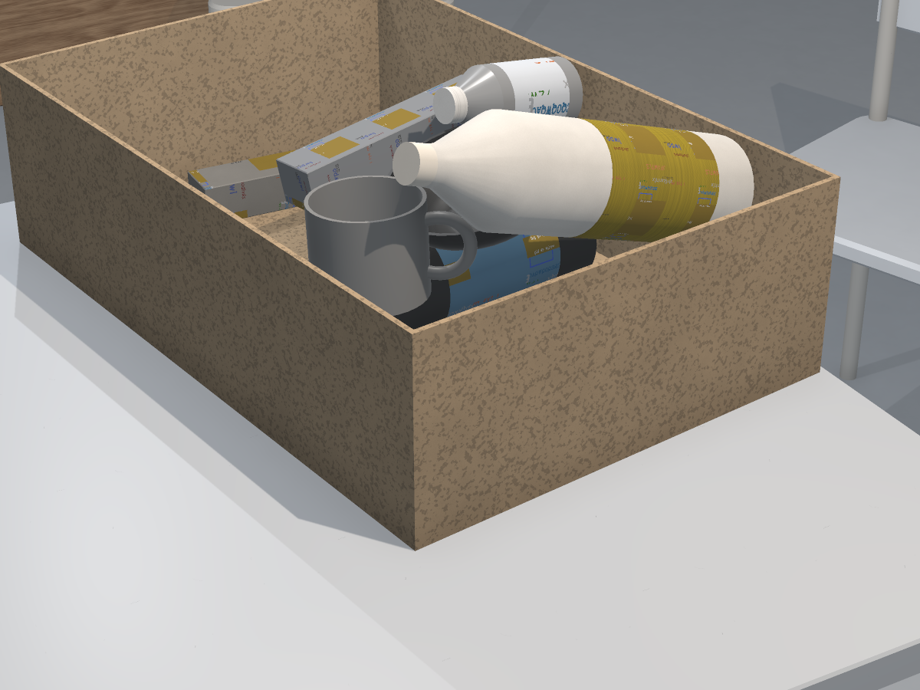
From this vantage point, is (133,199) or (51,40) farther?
(51,40)

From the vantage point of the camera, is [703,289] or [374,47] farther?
[374,47]

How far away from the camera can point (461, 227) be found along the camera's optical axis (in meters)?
1.385

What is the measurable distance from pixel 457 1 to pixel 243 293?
348.9 cm

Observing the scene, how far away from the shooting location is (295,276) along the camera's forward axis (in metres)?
1.335

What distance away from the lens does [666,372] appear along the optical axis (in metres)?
1.410

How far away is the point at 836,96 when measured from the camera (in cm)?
424.7

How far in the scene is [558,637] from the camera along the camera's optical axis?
4.050 feet

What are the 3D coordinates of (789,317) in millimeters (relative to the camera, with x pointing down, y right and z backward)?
(-21, 253, -1476)

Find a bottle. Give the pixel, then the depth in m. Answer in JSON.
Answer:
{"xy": [579, 176], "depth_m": 1.363}

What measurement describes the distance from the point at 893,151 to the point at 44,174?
157.3 centimetres

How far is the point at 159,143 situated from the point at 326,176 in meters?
0.253

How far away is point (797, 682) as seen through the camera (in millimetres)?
1195

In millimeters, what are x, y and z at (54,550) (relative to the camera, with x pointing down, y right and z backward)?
(141, -278, -1317)

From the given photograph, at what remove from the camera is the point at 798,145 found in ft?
13.171

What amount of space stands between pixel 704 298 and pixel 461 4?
136.75 inches

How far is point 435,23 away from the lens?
5.910ft

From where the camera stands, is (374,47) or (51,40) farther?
(51,40)
